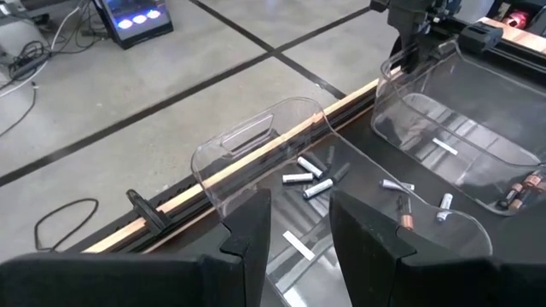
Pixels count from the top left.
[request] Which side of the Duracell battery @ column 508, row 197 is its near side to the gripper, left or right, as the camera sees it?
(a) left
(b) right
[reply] a
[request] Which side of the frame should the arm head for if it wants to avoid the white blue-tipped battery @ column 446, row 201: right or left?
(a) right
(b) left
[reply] b
